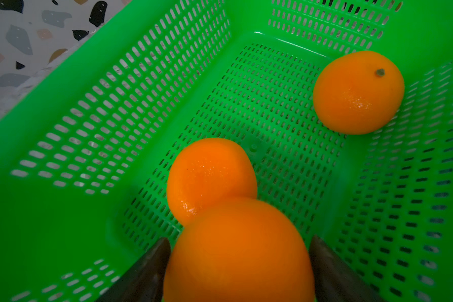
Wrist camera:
Aim at the green basket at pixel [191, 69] image vertical direction = up
Aim at the orange at pixel [360, 87] image vertical direction = up
the orange at pixel [360, 87] L/R of the fingertips = right
left or right from the gripper to the green basket = left
the green basket depth along approach from the fingertips (cm) = 15.9
the orange at pixel [360, 87] along-axis offset from the gripper tips (cm) = 8.8
